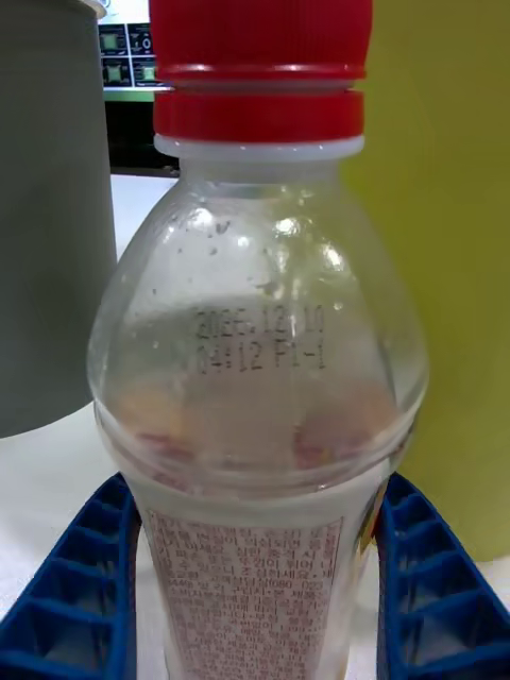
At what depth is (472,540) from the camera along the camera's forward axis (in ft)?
0.600

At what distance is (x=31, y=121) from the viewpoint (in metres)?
0.190

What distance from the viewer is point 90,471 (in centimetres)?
24.4

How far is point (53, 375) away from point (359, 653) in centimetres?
22.2

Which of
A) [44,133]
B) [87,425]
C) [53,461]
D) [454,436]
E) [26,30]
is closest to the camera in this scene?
[454,436]

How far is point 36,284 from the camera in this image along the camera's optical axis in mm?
229

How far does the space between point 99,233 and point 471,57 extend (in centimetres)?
21.9

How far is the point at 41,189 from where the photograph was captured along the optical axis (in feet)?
0.681

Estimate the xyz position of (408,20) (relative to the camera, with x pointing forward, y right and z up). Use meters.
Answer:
(0.090, 0.034, 0.070)

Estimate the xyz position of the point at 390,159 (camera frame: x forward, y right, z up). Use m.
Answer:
(0.105, 0.036, 0.047)

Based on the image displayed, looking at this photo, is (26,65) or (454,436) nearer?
(454,436)

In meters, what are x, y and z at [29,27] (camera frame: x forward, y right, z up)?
(0.173, -0.092, 0.132)

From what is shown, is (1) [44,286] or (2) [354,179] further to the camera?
(1) [44,286]

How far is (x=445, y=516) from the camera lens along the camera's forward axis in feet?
0.574

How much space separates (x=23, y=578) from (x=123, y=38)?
154.73 inches

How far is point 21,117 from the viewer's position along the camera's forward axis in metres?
0.186

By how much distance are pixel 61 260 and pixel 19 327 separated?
1.75 inches

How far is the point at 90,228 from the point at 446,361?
0.208 metres

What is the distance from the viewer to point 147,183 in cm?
88.7

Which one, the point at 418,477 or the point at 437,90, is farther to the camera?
the point at 418,477

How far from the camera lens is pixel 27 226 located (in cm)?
21.1

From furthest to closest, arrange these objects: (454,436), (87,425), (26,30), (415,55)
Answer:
(87,425) > (26,30) > (454,436) > (415,55)

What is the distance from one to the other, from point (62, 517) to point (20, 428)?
0.264ft
